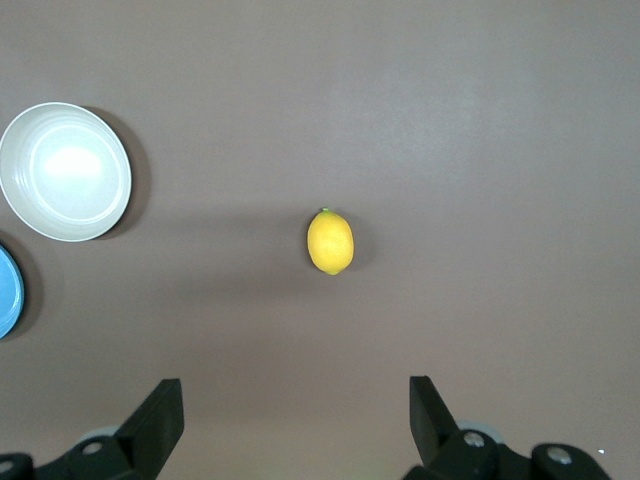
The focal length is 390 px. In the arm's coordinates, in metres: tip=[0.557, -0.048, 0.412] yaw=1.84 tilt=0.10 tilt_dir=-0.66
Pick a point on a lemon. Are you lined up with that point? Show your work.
Lemon: pixel (330, 237)
Where the gripper would land: (332, 240)
Error right in the picture ≈ -0.002 m
Error up in the picture ≈ 0.004 m
Picture right, in the arm's axes = (cos(yaw), sin(yaw)) = (cos(1.84), sin(1.84)) = (-0.266, 0.964)
Picture up, in the arm's axes = (-sin(yaw), cos(yaw)) = (-0.964, -0.266)
Move = error right × picture right + error up × picture up = -0.002 × (-0.266, 0.964) + 0.004 × (-0.964, -0.266) = (-0.003, -0.003) m
New position = tip + move = (0.557, -0.048) + (-0.003, -0.003) = (0.554, -0.051) m
Length of the move = √((-0.003)² + (-0.003)²) = 0.004 m
Lined up (within 0.02 m)? 0.004 < 0.02, so yes
